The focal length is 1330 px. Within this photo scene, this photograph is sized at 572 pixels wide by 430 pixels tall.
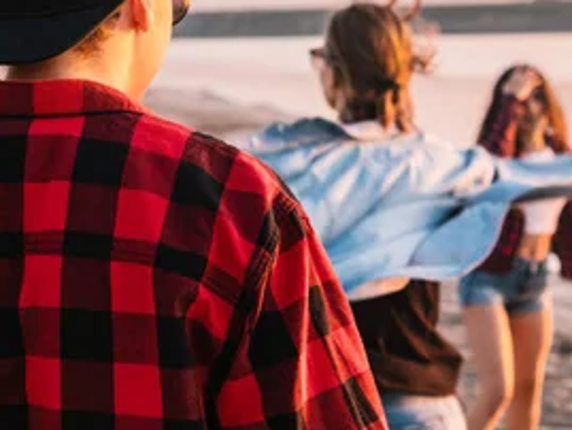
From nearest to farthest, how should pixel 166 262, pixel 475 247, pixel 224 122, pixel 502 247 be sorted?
pixel 166 262 < pixel 475 247 < pixel 502 247 < pixel 224 122

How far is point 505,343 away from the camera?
4114mm

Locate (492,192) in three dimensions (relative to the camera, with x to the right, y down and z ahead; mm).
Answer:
(427, -46, 2740)

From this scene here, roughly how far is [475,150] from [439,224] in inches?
8.1

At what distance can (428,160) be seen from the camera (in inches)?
108

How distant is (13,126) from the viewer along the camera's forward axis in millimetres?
1246

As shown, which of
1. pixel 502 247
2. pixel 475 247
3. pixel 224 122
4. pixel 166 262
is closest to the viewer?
pixel 166 262

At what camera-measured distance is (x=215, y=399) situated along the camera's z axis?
1.26m

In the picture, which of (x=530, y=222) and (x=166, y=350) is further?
(x=530, y=222)

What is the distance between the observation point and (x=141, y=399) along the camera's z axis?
4.01 ft

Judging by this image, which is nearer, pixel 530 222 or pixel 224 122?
pixel 530 222

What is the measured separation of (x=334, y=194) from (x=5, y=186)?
1484 millimetres

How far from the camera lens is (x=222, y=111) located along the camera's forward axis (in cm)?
2035

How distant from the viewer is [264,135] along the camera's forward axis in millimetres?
2786

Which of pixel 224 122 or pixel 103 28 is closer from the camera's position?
pixel 103 28

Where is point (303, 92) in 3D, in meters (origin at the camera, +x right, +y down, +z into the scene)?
(0.36, -2.56, 27.95)

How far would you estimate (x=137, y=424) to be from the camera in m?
1.23

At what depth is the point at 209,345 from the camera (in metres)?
1.23

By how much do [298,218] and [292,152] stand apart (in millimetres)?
1465

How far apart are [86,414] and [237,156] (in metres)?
0.28

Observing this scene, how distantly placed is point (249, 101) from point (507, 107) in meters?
20.1

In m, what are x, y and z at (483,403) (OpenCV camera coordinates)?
(0.62, 0.59, 4.17)

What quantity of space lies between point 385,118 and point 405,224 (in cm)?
24
